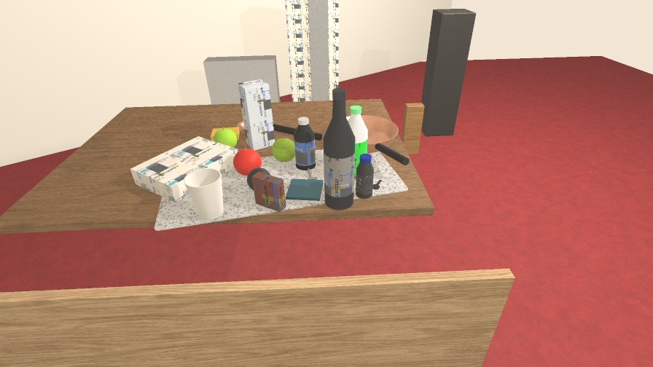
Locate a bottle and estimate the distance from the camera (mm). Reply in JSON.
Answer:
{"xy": [364, 177], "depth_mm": 929}

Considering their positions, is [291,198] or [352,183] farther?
[291,198]

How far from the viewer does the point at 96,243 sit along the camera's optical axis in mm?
2118

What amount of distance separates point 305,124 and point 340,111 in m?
0.247

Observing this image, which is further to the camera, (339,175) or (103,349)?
(339,175)

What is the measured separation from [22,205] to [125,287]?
2.117 ft

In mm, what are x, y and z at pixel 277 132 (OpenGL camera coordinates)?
(-182, 190, -1337)

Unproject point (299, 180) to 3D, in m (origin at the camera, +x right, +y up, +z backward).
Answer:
(-0.078, 0.007, -1.032)

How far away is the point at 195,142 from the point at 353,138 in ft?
1.877

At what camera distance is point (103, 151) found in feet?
4.051

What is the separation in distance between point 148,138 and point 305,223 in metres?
1.138

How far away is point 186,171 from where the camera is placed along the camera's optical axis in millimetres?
1000

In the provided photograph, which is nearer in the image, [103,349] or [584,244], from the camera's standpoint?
[103,349]

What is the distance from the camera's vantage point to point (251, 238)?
2.131 metres

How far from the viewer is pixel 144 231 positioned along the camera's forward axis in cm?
220.5

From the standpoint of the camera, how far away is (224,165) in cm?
108.1

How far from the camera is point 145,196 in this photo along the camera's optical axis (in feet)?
3.272

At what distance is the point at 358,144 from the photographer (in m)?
0.960

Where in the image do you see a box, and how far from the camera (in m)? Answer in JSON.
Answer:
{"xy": [256, 113], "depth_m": 1.158}
